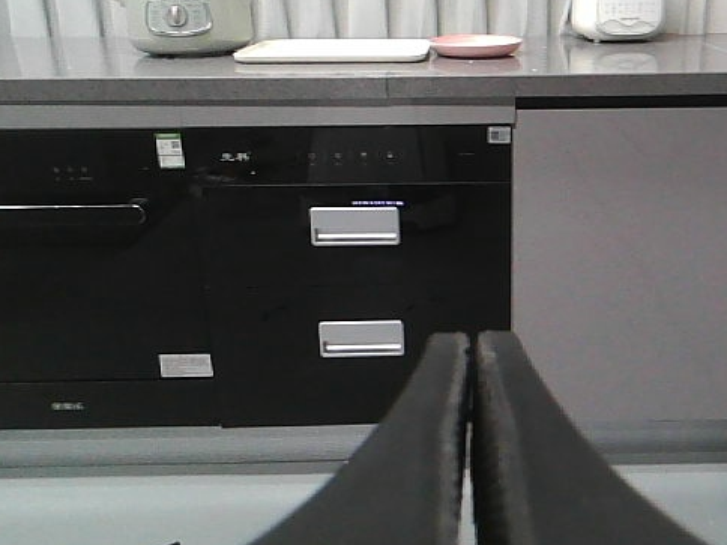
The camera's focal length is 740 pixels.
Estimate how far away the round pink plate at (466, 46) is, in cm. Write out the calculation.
True size ≈ 17.8 cm
Opposite edges: (431, 46), (518, 46)
Size in pixels = 518 − 431 = 87 px
Distance = focal length × true size ÷ size in pixels = 740 × 17.8 ÷ 87 = 151.4 cm
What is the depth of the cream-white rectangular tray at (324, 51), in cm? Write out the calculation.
True size ≈ 38.4 cm
Opposite edges: (236, 51), (427, 51)
Size in pixels = 427 − 236 = 191 px
Distance = focal length × true size ÷ size in pixels = 740 × 38.4 ÷ 191 = 148.8 cm
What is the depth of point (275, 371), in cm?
149.5
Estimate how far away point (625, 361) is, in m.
1.50
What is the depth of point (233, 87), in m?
1.29
